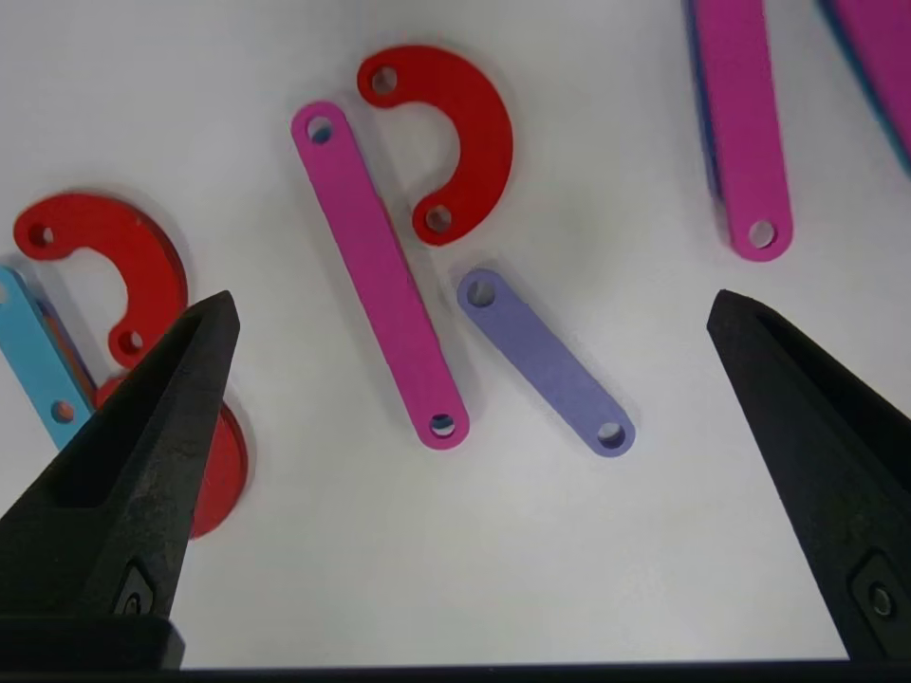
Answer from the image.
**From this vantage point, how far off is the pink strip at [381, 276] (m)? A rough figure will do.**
0.22 m

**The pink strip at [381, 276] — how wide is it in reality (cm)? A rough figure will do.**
2 cm

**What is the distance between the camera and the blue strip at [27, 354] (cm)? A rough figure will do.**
23 cm

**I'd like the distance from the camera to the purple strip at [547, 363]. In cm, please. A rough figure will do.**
22 cm

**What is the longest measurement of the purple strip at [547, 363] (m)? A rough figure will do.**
0.09 m

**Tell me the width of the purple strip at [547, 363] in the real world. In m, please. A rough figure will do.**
0.02 m

